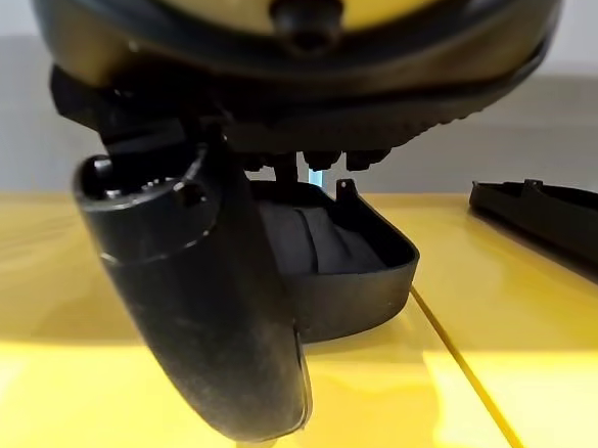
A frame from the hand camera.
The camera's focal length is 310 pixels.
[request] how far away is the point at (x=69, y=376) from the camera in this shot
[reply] Approximately 13.7 centimeters.
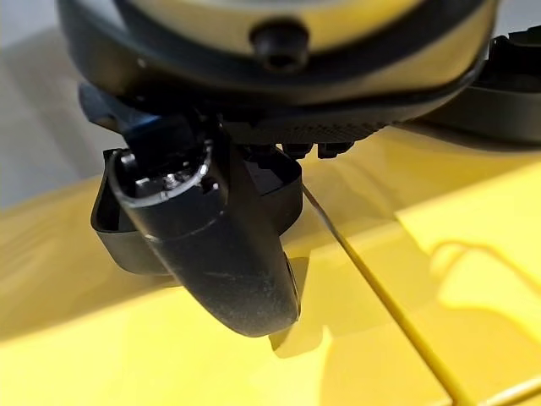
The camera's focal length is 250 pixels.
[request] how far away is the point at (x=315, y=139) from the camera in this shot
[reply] Approximately 7.3 centimeters.
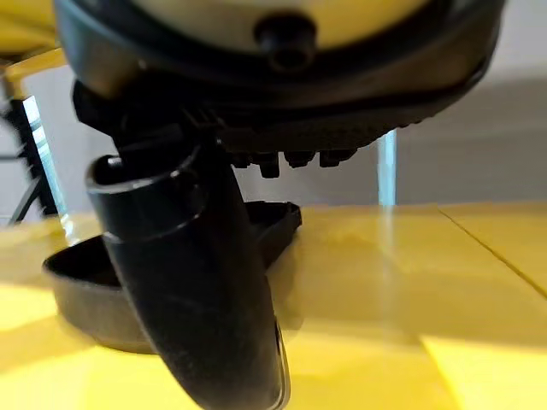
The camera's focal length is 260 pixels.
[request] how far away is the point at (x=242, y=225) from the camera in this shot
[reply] Approximately 6.3 centimeters.
